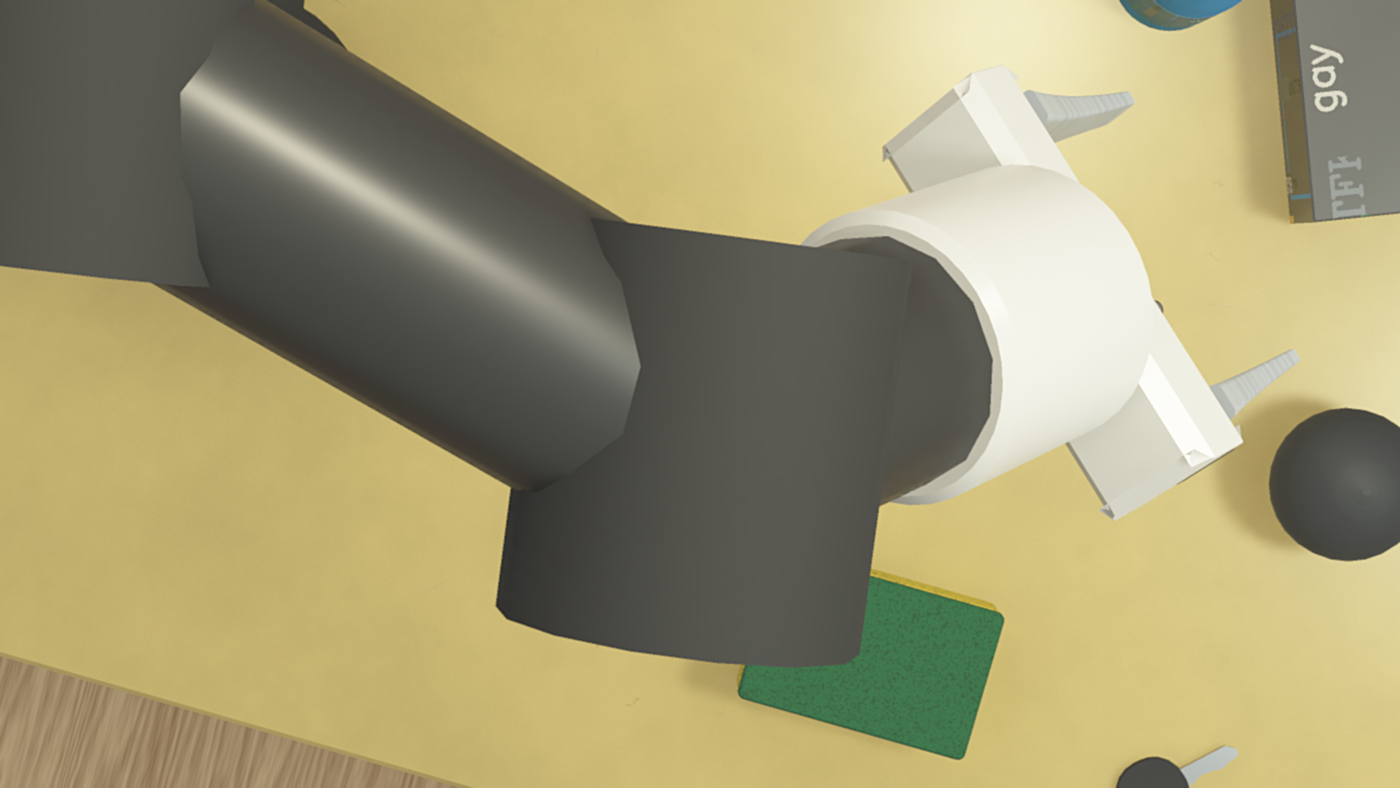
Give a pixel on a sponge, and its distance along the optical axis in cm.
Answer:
(897,670), 96.6 cm

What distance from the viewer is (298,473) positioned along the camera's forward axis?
3.266 ft

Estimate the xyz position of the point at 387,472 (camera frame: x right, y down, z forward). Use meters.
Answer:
(-0.119, 0.030, 0.995)

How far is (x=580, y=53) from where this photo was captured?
0.987 meters

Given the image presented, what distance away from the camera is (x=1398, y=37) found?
94.8 centimetres

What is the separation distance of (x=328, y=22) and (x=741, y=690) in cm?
29.5

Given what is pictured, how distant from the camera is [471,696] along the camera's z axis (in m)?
1.000

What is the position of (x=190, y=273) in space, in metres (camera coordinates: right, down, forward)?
(-0.101, -0.024, 0.517)

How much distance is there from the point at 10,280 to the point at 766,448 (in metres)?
0.534

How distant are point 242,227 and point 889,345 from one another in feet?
0.456

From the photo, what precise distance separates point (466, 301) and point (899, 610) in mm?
464

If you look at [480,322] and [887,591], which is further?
[887,591]

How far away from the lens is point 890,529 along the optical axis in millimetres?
996

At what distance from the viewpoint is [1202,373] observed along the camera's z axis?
3.258 ft

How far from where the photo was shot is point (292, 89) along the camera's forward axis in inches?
20.36

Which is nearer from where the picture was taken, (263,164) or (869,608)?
(263,164)

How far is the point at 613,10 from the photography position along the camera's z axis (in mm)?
986
